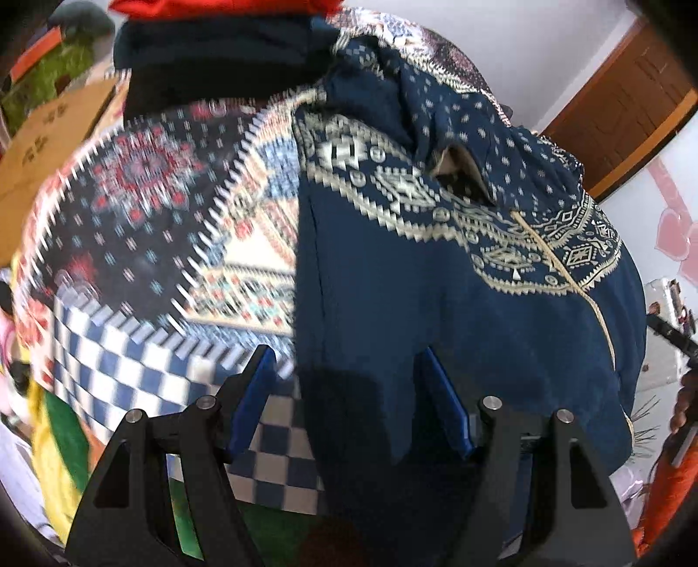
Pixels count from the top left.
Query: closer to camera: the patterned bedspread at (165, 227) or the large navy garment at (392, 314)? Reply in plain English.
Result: When the patterned bedspread at (165, 227) and the large navy garment at (392, 314) are compared by distance to the camera, the closer is the large navy garment.
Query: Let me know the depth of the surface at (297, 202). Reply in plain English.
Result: Seen from the camera, the surface at (297, 202) lies at a depth of 0.173m.
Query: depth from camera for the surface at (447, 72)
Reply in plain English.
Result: The distance from the camera to the surface at (447, 72) comes out to 0.476m.
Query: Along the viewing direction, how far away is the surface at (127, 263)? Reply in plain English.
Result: The distance from the camera to the surface at (127, 263) comes out to 0.130m.
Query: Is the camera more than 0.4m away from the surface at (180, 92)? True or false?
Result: False.
